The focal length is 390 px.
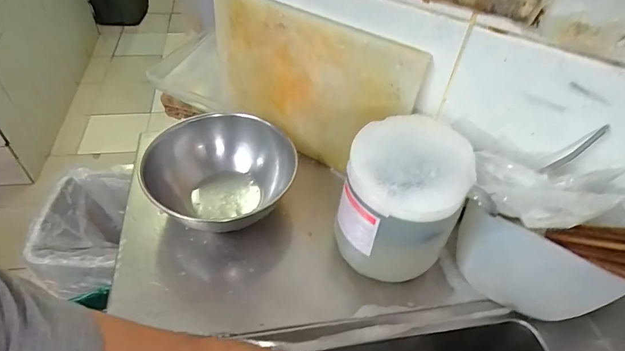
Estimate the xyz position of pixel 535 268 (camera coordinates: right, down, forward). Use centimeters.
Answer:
(26.5, 11.1, 47.4)

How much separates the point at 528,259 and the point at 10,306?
0.50m

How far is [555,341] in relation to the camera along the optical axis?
1.745ft

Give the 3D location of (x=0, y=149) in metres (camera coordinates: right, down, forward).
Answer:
(-1.304, -0.109, 1.603)

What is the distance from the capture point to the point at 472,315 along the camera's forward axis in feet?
1.71

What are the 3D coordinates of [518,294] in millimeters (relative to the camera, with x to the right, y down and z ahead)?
(262, 152, 507)

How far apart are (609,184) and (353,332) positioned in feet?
1.16

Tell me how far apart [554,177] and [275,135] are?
14.71 inches

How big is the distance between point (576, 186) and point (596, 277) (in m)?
0.10

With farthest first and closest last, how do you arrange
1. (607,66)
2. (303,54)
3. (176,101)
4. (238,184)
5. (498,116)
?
1. (176,101)
2. (238,184)
3. (303,54)
4. (498,116)
5. (607,66)

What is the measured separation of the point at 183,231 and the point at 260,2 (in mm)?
349

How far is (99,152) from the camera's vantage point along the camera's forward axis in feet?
6.44

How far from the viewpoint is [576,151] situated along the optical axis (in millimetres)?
464

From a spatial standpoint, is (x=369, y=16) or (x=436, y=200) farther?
(x=369, y=16)

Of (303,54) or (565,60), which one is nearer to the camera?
(565,60)

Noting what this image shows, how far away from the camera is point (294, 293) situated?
604mm

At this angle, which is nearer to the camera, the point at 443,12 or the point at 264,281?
the point at 443,12

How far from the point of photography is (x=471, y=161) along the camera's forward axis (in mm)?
443

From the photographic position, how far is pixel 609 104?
42.5 cm

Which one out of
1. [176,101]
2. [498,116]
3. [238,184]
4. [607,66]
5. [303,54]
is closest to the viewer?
[607,66]

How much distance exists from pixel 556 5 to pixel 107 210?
1119 mm

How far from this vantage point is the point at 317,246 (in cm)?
60.2

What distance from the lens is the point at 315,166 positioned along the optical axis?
2.294 feet
